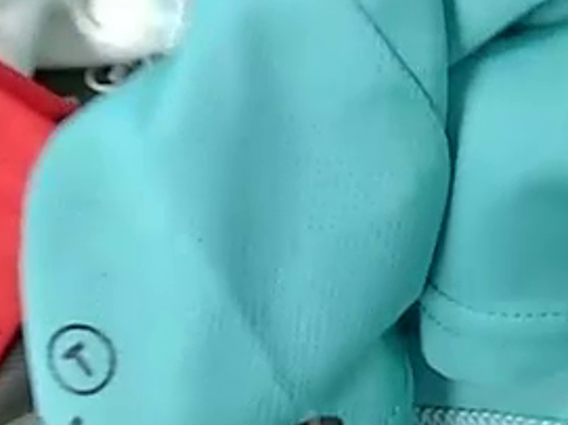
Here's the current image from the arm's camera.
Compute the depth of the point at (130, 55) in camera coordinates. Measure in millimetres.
Maybe 192 millimetres.

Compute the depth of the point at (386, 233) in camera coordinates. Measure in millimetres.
Maybe 156 millimetres.

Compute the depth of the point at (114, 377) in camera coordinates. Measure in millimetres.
Maybe 165 millimetres.

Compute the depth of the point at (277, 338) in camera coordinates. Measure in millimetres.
Maybe 159 millimetres.

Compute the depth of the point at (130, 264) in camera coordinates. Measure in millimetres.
Maybe 158 millimetres.

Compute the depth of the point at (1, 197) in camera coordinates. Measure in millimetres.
Maybe 182 millimetres.

